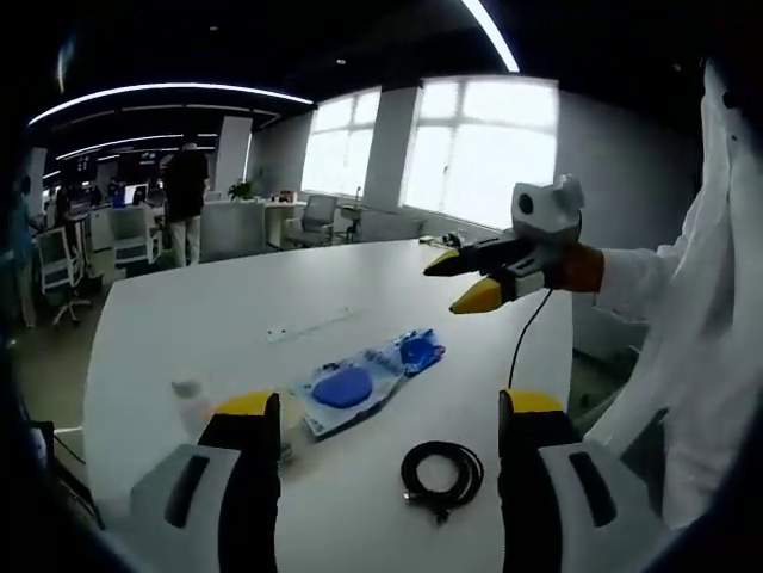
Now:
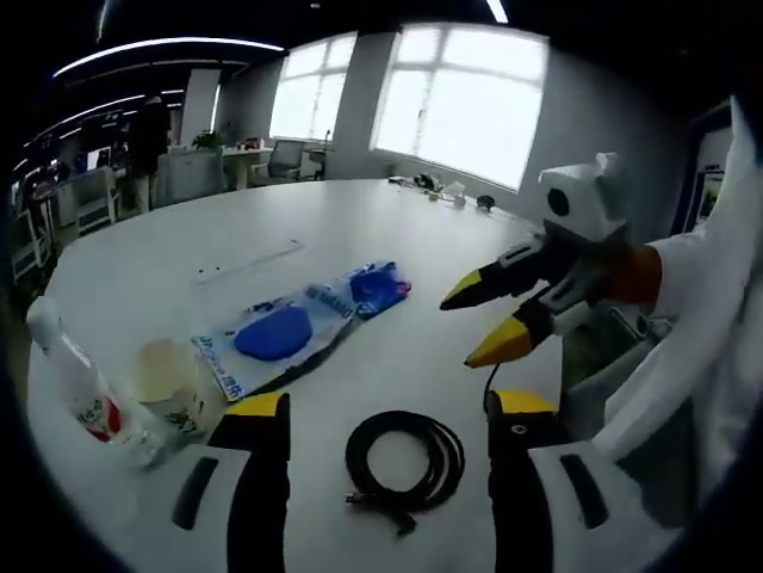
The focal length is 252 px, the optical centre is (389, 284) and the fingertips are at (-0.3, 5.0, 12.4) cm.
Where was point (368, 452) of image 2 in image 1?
[417, 468]
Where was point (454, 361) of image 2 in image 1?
[479, 405]
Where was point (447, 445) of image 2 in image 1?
[471, 464]
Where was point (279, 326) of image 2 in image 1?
[346, 382]
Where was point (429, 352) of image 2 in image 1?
[460, 400]
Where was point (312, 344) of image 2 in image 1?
[374, 396]
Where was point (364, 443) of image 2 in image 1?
[414, 462]
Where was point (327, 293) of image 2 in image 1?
[381, 356]
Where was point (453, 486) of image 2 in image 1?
[475, 490]
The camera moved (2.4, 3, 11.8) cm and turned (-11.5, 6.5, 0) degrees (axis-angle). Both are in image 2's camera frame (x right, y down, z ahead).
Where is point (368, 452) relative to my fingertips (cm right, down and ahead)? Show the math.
Same point in image 1: (417, 468)
Lens distortion: too large to triangulate
Depth by eye: about 19.8 cm
Right of the camera: about -2.0 cm
Down from the camera: about 15.8 cm
From the fingertips = (right, down, depth) - fingertips = (-2.0, 15.8, 19.8) - (-0.3, 5.0, 12.4) = (-1.7, 10.8, 7.4) cm
Between the fingers? no
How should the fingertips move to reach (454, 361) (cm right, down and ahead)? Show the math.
Same point in image 1: (479, 405)
Lens distortion: too large to triangulate
Depth by eye: about 33.1 cm
Right of the camera: about 9.1 cm
Down from the camera: about 10.6 cm
From the fingertips = (right, down, depth) - fingertips = (9.1, 10.6, 33.1) - (-0.3, 5.0, 12.4) = (9.4, 5.6, 20.7) cm
Between the fingers? no
